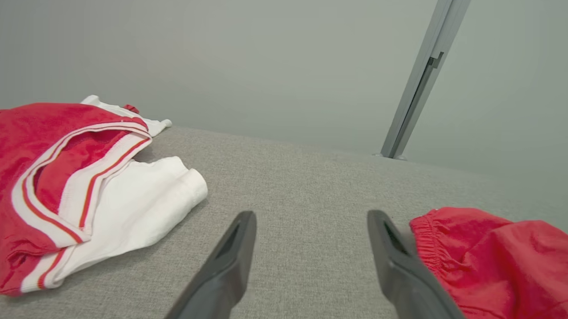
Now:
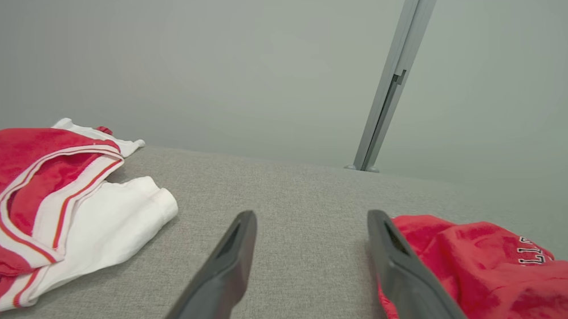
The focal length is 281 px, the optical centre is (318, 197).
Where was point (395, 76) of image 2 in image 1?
[431, 58]
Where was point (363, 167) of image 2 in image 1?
[391, 155]
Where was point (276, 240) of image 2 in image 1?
[310, 228]
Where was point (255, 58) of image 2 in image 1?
[284, 37]
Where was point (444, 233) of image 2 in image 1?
[500, 229]
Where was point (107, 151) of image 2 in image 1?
[135, 129]
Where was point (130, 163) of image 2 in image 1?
[158, 142]
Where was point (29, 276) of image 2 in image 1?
[54, 256]
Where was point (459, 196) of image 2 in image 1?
[499, 189]
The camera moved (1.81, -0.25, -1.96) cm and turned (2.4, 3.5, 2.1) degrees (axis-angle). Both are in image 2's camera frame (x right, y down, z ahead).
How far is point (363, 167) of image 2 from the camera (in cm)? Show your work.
Same point in image 1: (391, 155)
Lens distortion: small
Without the rotation = (391, 155) rotated by (-2.4, -3.5, -2.1) degrees = (371, 165)
Disparity in x = 371 − 363 = 8 px, too small to triangulate
Depth ≈ 79.2 cm
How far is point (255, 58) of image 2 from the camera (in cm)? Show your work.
Same point in image 1: (284, 37)
Lens distortion: small
Without the rotation = (284, 37) rotated by (-2.4, -3.5, -2.1) degrees = (262, 52)
Disparity in x = 262 − 255 = 7 px, too small to triangulate
Depth ≈ 57.9 cm
